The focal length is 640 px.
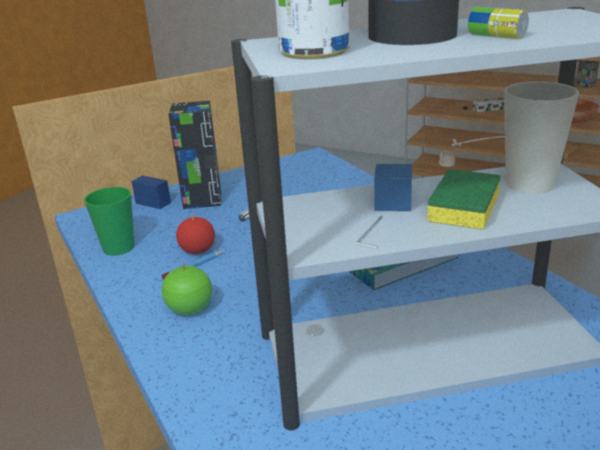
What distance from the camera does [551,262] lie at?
246.9cm

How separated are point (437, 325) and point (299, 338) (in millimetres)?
179

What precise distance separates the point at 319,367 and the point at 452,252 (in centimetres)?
22.8

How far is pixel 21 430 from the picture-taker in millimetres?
1829

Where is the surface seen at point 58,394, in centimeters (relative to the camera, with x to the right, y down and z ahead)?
(-74.2, 52.1, 195.7)

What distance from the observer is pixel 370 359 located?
769 mm

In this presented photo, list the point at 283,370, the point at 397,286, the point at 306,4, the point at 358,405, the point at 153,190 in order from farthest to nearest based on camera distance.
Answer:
the point at 153,190 > the point at 397,286 > the point at 358,405 > the point at 283,370 > the point at 306,4

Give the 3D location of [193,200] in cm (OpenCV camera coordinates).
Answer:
(-20.0, -4.6, 120.0)

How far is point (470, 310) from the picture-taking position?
0.847 m

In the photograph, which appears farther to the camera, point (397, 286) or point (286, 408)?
point (397, 286)

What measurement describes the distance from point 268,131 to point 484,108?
2420mm

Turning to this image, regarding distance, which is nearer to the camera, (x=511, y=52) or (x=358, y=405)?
(x=511, y=52)

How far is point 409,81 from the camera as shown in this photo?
2.769m

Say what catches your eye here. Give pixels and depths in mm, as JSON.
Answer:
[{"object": "battery", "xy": [498, 22], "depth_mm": 595}, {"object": "cup", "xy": [112, 219], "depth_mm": 1023}, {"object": "hex key", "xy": [365, 233], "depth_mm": 659}, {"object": "sponge", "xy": [464, 199], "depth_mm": 666}]

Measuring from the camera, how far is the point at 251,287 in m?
0.950

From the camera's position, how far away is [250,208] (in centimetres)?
75.0

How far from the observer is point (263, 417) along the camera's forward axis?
2.335 feet

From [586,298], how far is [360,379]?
1.187ft
